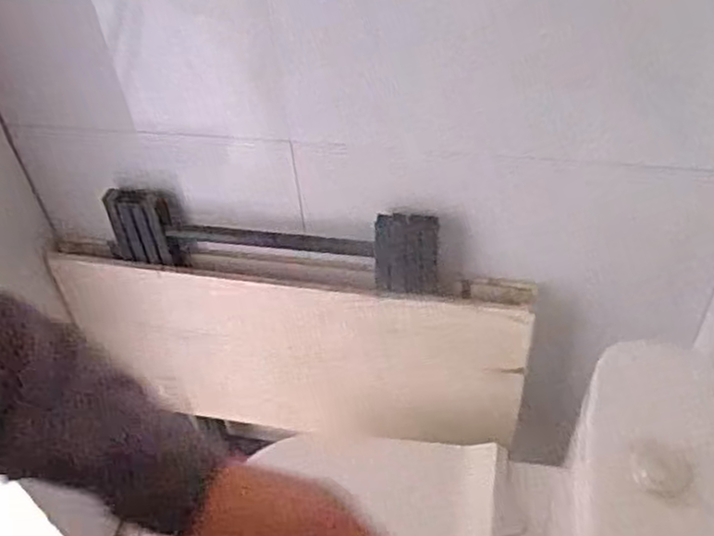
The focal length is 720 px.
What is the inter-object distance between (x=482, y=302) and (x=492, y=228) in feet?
0.403

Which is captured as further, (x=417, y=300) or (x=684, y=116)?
(x=417, y=300)

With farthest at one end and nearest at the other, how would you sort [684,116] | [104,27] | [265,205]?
[265,205]
[104,27]
[684,116]

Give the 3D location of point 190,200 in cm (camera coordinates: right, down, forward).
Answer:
(-25.0, -10.3, 108.6)

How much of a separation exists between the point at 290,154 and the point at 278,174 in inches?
1.52

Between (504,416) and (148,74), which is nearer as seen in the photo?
(148,74)

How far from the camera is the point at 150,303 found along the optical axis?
3.885 ft

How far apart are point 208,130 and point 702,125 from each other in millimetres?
638

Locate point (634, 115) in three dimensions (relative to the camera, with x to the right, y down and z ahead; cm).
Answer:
(33.1, -18.2, 85.7)

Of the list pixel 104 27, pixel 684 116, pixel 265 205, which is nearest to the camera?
pixel 684 116

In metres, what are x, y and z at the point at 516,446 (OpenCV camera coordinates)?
(0.256, 0.287, 1.155)

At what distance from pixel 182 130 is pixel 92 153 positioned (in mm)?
156

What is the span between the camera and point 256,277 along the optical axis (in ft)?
3.639

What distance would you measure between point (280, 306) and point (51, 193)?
0.400 metres

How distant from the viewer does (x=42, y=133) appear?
106.9cm

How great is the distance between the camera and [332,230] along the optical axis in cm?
104.6

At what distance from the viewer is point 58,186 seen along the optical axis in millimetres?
1116

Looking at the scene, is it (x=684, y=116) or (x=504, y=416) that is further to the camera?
(x=504, y=416)

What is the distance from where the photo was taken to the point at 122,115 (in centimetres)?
103.6

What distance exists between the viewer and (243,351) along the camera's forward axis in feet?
3.946

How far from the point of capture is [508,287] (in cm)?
104.1

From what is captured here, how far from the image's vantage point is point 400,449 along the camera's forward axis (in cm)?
115.5

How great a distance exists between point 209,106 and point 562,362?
0.636m
